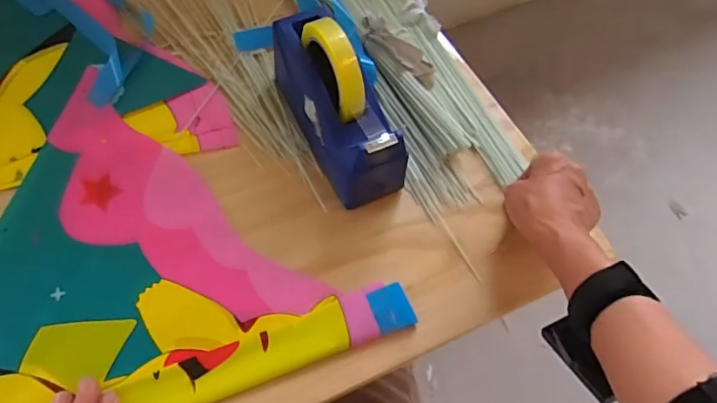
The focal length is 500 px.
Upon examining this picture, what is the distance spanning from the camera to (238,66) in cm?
60.3

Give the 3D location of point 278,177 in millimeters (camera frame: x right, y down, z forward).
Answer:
(-88, -26, 546)

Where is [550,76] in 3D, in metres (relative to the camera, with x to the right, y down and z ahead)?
(0.481, -0.317, 1.306)

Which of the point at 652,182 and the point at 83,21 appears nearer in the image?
the point at 83,21

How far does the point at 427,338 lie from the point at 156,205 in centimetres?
30.6

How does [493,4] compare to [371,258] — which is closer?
[371,258]

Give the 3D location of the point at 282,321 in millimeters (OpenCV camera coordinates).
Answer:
(-72, 112, 471)

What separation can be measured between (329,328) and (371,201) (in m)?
0.142

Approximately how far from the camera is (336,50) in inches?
18.54

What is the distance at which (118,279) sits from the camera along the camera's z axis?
481 mm

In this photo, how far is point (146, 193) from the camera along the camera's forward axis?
1.713ft

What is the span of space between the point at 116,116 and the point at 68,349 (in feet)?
0.860

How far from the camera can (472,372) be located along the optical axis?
0.958 m

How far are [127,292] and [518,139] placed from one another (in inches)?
17.69

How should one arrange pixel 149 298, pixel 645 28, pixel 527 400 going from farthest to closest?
pixel 645 28 > pixel 527 400 > pixel 149 298

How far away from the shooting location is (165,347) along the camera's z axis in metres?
0.458

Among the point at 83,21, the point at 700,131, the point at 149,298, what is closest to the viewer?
the point at 149,298

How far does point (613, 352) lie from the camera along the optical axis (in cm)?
35.9

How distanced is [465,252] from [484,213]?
1.98 inches

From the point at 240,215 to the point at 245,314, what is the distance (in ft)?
0.348

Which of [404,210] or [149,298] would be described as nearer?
[149,298]

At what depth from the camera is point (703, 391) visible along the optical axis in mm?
296

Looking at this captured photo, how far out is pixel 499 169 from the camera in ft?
1.864
